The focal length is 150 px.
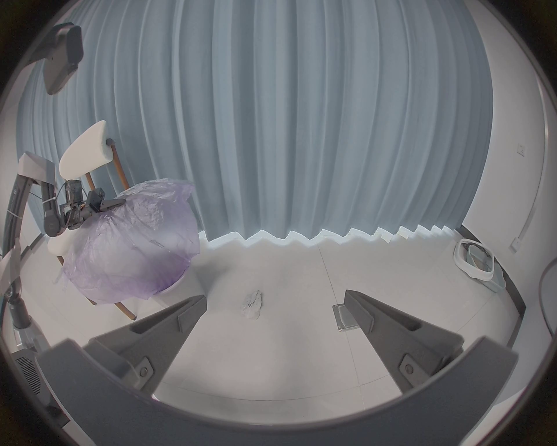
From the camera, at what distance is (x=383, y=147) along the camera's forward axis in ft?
1.950

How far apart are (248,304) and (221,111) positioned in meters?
0.809

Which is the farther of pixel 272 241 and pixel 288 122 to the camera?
pixel 272 241

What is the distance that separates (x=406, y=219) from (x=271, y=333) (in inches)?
40.62

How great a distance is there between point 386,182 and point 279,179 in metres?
0.586

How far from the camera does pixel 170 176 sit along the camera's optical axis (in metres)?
0.659

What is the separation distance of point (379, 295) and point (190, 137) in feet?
3.623

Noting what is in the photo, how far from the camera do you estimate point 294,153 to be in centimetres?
64.3

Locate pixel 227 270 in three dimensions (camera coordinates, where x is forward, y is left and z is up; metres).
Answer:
(0.733, 0.262, -0.235)

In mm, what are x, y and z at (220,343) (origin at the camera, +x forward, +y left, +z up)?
(442, 212, -438)

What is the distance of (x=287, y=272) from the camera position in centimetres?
72.5

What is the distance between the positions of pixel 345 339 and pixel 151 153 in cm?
115.2

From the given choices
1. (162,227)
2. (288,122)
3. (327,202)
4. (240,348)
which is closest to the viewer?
(162,227)

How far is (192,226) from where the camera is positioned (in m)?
0.400

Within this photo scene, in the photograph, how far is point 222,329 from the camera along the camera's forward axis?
489mm

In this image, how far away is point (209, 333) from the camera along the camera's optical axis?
0.469 metres

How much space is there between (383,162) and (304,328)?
2.772ft

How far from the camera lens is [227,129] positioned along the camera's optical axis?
564 millimetres

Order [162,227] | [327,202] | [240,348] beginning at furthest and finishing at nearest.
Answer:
[327,202]
[240,348]
[162,227]

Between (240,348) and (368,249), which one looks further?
(368,249)

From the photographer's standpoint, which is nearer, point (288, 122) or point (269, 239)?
point (288, 122)

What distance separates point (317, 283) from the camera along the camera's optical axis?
665 mm

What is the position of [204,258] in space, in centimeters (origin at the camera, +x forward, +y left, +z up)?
(79.5, 41.9, -19.5)
